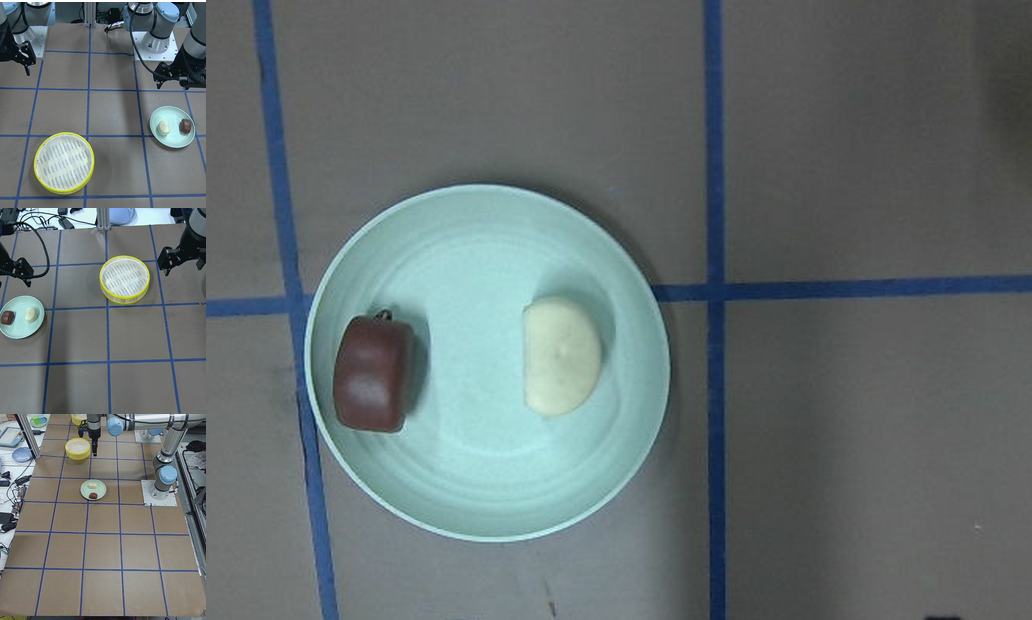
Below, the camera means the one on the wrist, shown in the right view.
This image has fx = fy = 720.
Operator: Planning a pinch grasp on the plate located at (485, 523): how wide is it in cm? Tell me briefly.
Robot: The plate located at (485, 523): about 20.2 cm.
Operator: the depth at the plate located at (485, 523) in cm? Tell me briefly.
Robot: 42.5 cm or so.
